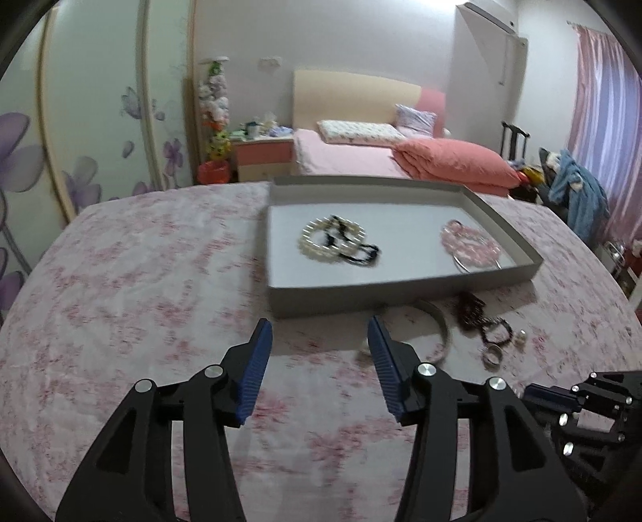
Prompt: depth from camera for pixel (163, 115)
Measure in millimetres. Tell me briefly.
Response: It's 1163 millimeters away.

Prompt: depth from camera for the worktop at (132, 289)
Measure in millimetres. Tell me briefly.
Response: It's 196 millimeters away.

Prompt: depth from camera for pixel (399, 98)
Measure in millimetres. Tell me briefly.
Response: It's 1843 millimeters away.

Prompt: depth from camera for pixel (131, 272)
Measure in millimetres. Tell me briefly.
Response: It's 213 millimeters away.

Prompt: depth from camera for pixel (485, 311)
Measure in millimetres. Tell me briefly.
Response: It's 202 millimeters away.

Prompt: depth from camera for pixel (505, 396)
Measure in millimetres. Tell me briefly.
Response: It's 54 millimeters away.

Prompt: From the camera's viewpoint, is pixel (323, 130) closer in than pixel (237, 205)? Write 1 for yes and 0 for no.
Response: 0

